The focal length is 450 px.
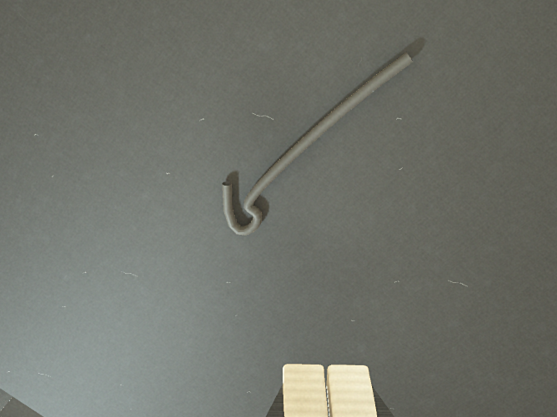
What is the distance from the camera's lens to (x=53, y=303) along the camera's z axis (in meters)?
0.398

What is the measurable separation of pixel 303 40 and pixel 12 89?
0.668ft

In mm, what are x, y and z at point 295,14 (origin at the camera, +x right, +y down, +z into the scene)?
(10, -110, 256)

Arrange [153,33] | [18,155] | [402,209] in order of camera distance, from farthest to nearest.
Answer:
[18,155], [402,209], [153,33]

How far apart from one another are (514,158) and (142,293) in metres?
0.291

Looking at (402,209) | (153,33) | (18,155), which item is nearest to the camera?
(153,33)

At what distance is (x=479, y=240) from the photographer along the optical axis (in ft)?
0.988

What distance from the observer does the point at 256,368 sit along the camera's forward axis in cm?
39.2

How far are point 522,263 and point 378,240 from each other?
0.094m

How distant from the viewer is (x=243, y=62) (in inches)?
10.75

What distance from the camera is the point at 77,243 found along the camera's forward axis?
1.187 feet

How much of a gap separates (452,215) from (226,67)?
6.74 inches

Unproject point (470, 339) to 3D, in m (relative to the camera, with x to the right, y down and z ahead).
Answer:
(0.142, 0.096, 0.339)

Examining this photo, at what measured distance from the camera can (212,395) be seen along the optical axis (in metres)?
0.418

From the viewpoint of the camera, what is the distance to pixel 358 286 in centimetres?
33.5

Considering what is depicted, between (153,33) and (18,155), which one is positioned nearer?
(153,33)

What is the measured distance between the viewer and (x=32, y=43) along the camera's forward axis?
290 mm

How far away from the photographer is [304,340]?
36.8 cm

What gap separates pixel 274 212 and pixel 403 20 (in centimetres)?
14.5

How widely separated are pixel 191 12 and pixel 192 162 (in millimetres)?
96

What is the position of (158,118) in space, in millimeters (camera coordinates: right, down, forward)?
(-79, -60, 299)

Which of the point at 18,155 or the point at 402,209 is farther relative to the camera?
the point at 18,155
